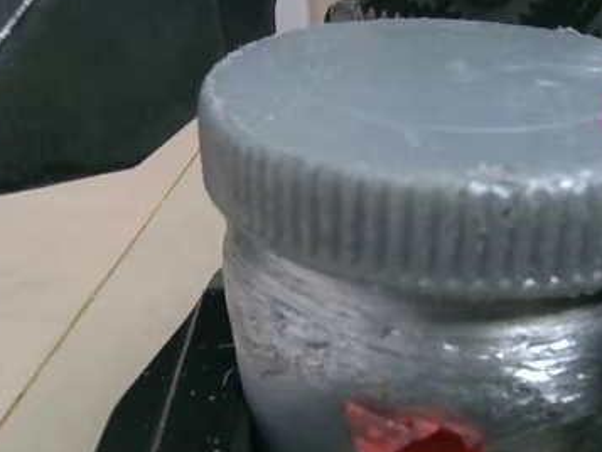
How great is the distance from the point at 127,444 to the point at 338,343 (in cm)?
2.2

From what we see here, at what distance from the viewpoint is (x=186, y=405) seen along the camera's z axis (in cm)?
6.3

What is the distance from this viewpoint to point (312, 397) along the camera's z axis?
2.25 inches

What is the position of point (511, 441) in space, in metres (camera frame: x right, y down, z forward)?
(0.017, 0.018, 0.054)

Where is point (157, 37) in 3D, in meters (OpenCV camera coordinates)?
(-0.016, -0.021, 0.077)

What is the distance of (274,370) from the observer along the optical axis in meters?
0.059

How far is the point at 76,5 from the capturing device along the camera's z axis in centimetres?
6.5

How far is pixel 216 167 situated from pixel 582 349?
0.033 m

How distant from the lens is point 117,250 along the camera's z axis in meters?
0.426

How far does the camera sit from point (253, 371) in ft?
0.202

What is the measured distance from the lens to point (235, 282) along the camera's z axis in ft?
0.201

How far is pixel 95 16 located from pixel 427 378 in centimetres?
4.7

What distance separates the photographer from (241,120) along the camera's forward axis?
54 millimetres

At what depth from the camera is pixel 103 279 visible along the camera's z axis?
1.310 feet

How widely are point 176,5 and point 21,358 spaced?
30.7 cm

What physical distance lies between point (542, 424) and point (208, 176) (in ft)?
0.114

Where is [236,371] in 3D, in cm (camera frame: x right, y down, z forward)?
(-0.6, 1.5, 6.7)
